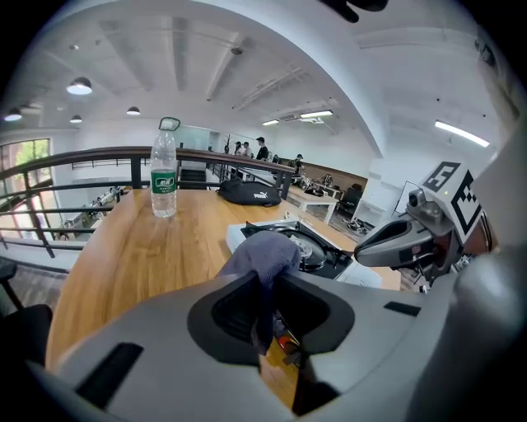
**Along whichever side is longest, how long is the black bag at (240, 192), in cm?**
Approximately 35.6 cm

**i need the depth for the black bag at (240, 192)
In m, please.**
Approximately 0.647 m

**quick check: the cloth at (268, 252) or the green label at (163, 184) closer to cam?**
The cloth

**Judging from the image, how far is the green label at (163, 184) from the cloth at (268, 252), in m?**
Approximately 0.426 m

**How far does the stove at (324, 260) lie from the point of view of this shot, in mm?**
Approximately 243 mm

